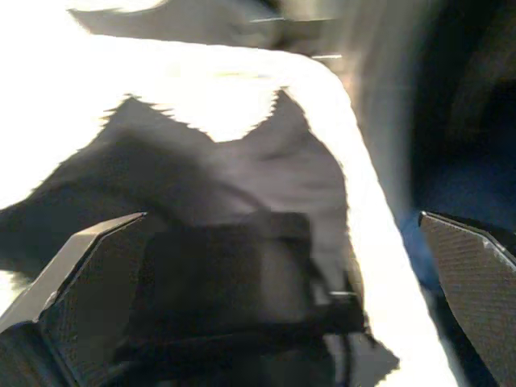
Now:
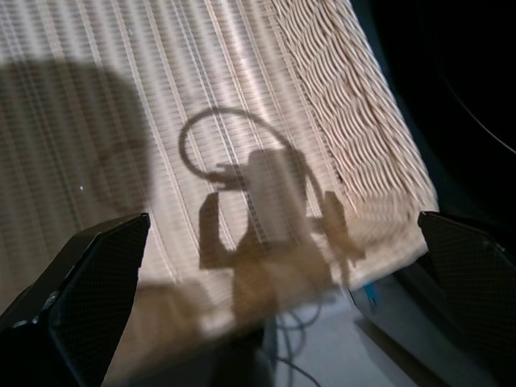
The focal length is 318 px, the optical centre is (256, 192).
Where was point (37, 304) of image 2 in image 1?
on the gripper
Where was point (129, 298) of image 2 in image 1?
on the gripper
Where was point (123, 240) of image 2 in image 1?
on the gripper
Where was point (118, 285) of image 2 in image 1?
on the gripper
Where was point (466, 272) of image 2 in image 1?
on the gripper
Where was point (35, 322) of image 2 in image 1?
on the gripper
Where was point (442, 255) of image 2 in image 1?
on the gripper
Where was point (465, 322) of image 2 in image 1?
on the gripper
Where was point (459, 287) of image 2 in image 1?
on the gripper
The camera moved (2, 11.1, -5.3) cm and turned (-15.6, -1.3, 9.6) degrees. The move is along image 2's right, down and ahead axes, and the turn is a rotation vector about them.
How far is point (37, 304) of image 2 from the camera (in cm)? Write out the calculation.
Same point in image 1: it moves with the camera, so can't triangulate
Depth ≈ 6.1 cm
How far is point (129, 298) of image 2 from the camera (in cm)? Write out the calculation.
Same point in image 1: it moves with the camera, so can't triangulate
Depth ≈ 9.2 cm
